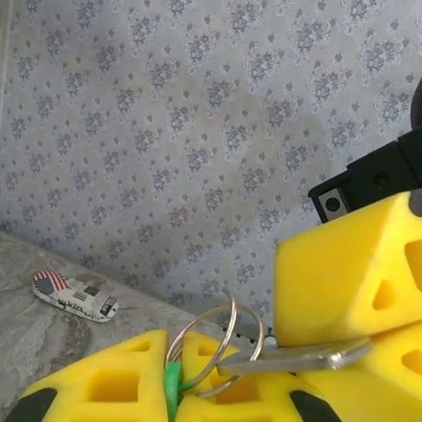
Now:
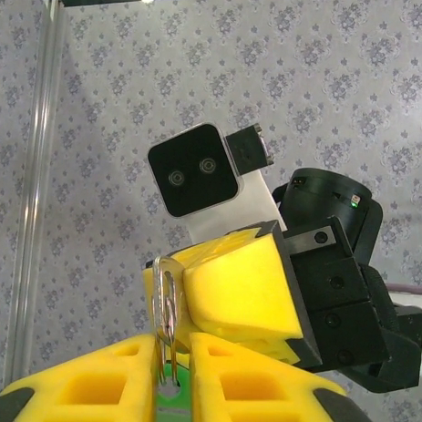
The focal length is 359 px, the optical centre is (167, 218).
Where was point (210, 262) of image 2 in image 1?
moved
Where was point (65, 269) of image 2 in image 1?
[33, 96]
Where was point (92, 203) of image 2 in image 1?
[69, 19]
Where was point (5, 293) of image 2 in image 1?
out of view
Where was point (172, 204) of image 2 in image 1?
moved
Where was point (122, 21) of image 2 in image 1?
out of view
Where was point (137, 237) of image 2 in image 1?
[117, 69]
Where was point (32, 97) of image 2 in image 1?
out of view
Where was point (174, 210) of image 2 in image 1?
moved
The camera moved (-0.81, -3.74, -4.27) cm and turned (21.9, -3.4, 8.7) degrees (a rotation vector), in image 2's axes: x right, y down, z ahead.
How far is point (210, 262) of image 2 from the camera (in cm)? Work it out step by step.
Match in image 1: it moved, so can't triangulate
Estimated depth ≈ 10.6 cm
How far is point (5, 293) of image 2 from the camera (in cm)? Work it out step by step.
Match in image 1: out of view, so can't triangulate
Estimated depth ≈ 84.2 cm
